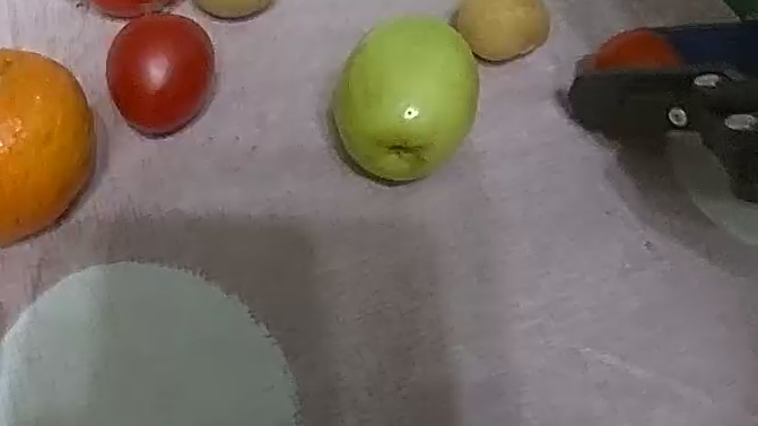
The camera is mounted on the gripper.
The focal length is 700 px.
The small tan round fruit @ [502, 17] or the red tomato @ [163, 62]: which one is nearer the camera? the red tomato
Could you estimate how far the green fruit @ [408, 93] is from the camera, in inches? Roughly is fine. about 6 in
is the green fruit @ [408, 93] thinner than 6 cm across yes
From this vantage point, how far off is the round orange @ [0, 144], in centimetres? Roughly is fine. about 12 cm
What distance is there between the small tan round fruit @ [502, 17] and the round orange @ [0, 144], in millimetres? about 142 mm
